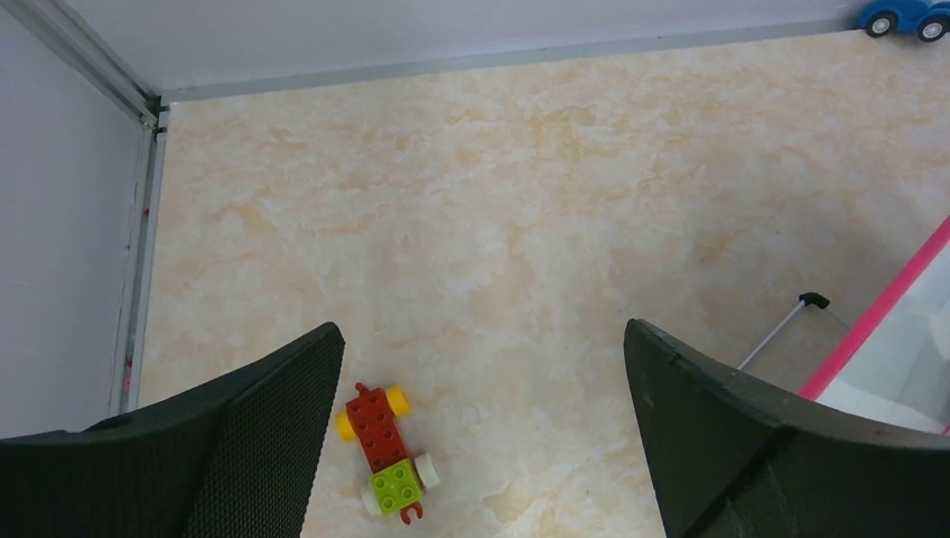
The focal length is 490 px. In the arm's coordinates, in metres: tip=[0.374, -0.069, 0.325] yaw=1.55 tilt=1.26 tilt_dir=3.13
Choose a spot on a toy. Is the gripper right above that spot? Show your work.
Toy: pixel (403, 476)
Where the gripper would land: (486, 422)
Offset right in the picture ~ -0.063 m
Offset up in the picture ~ -0.045 m
Picture right, in the arm's axes = (cos(yaw), sin(yaw)) = (cos(1.55), sin(1.55)) = (0.021, 1.000)
Picture up, in the arm's axes = (-sin(yaw), cos(yaw)) = (-1.000, 0.021)
Move = offset right * picture right + offset up * picture up = -0.063 * (0.021, 1.000) + (-0.045) * (-1.000, 0.021) = (0.044, -0.064) m
Target = tip + move = (0.374, -0.069) + (0.044, -0.064) = (0.418, -0.133) m
Distance to move = sqrt(0.044**2 + (-0.064)**2) = 0.078 m
Lined up (within 0.02 m)? 0.078 >= 0.02, so no
